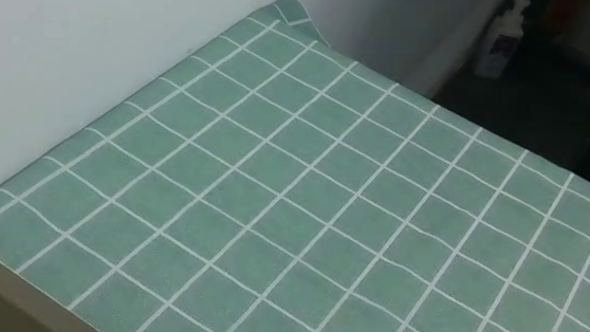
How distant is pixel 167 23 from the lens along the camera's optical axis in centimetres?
71.2

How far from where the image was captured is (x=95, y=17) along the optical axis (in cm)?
60.5

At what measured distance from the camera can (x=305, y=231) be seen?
654 millimetres

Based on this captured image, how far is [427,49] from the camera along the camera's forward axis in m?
1.854

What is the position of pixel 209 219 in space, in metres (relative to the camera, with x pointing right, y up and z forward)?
(-0.056, -0.035, 0.631)

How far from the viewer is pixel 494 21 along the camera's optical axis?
2.465m

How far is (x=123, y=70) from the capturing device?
679 millimetres

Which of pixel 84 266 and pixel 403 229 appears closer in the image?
pixel 84 266

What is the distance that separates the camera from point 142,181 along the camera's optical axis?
25.20 inches

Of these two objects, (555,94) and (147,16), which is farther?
(555,94)

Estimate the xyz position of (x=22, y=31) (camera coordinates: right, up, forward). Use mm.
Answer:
(-155, 77, 534)

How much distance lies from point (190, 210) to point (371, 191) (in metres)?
0.149

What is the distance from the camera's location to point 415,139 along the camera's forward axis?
0.787 metres

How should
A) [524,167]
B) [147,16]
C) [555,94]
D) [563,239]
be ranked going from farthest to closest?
[555,94] → [524,167] → [563,239] → [147,16]

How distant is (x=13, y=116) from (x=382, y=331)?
0.264m

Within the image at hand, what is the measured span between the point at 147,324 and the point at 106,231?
0.077 meters

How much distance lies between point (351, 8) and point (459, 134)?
415mm

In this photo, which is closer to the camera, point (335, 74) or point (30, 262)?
point (30, 262)

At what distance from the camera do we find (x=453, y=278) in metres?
0.664

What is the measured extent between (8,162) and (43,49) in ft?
0.261

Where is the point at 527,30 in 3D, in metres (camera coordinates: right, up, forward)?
(0.583, 0.344, 2.563)

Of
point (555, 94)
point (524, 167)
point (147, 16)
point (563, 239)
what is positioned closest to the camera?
point (147, 16)

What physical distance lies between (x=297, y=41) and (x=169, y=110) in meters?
0.181
